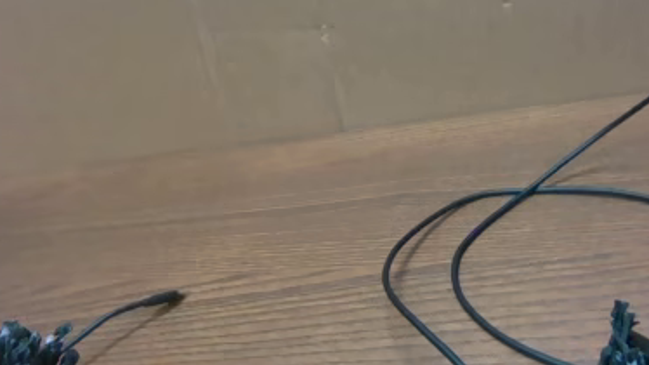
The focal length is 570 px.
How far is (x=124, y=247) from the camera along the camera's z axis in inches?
21.26

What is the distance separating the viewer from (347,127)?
657 millimetres

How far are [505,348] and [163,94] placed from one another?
0.516m

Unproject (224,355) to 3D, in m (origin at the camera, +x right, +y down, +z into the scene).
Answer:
(-0.066, 0.114, 0.379)

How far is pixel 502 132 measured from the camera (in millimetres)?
555

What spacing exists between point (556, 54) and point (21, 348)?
57.6 centimetres

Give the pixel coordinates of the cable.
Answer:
[596,192]

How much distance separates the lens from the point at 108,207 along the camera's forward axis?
0.630 meters

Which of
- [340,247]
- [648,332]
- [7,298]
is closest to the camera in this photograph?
[648,332]

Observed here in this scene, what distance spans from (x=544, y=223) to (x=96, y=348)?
34.0 cm

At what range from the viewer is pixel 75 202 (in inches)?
26.28

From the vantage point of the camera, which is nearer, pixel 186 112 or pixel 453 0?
pixel 453 0

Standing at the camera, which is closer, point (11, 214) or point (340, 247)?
point (340, 247)

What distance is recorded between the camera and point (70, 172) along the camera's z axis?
2.485 feet

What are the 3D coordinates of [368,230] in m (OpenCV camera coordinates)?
(0.036, 0.039, 0.465)

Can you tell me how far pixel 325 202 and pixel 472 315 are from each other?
20.4 cm

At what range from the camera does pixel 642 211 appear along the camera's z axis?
1.307 feet

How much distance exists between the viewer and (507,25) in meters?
0.561
